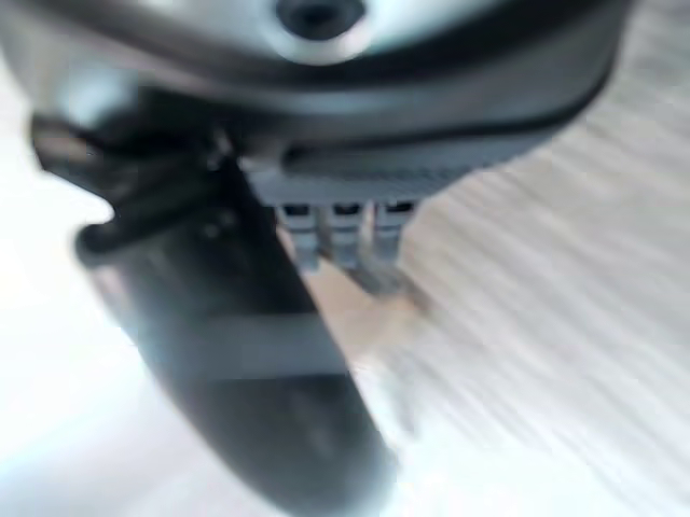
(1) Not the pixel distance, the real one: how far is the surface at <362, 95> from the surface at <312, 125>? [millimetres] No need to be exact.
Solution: 12 mm
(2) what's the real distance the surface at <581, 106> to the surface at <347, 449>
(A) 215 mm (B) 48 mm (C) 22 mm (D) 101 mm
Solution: D
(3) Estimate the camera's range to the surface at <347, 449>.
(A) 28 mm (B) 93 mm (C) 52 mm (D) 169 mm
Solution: B
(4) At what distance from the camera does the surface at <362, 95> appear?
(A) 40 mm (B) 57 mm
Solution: B
